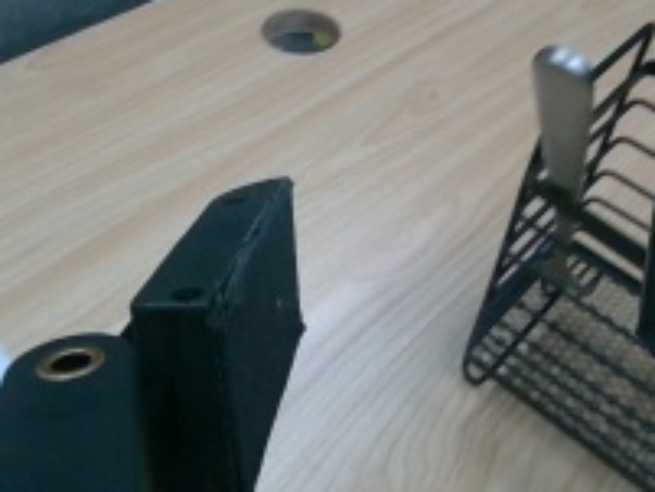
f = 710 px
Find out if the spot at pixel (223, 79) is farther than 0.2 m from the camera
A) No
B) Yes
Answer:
B
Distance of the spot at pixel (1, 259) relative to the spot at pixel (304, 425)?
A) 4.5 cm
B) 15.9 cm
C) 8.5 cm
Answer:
B
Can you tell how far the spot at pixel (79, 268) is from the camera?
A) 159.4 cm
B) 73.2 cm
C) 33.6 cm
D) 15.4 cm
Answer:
C
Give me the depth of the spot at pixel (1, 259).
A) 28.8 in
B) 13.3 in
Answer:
B
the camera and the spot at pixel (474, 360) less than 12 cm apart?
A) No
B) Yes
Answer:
A
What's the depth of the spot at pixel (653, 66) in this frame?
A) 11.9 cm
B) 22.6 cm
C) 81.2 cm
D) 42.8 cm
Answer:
B
